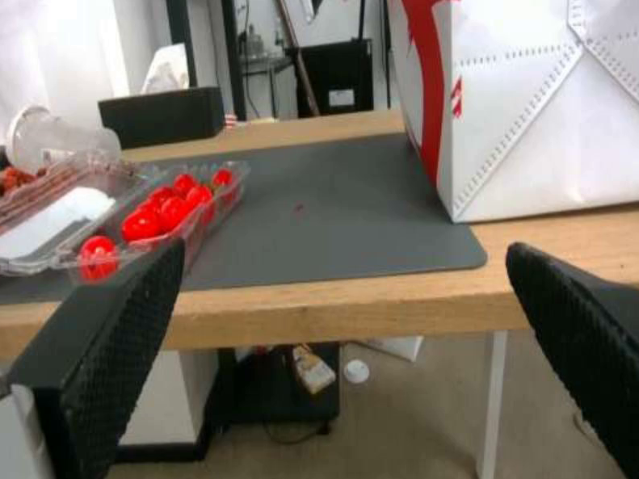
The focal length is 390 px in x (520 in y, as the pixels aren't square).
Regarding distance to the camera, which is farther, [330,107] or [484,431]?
[330,107]

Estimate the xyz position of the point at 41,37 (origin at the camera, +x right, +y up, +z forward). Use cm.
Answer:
(-61.4, 33.5, 84.4)

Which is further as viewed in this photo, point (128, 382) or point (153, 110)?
point (153, 110)

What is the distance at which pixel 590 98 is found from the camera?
283 mm

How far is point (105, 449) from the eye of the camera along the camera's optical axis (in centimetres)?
8.1

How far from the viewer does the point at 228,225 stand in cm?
38.2

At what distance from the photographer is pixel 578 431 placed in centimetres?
115.4

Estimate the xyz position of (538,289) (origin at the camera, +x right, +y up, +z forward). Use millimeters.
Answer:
(60, -10, 109)

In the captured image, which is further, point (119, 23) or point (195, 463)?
point (195, 463)

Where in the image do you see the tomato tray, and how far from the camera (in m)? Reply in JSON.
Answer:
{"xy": [173, 207], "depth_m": 0.337}

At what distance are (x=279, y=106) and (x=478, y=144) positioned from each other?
1.859 m

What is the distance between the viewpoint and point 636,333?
8.0 cm

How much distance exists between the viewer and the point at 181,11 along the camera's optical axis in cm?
97.0

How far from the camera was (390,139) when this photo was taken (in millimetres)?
602

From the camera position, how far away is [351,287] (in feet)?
0.847

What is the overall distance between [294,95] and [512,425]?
6.881ft

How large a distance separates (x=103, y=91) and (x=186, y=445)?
78.6cm

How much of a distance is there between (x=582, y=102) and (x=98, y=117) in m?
0.912

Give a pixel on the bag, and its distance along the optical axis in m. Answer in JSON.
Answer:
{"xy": [569, 80], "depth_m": 0.281}
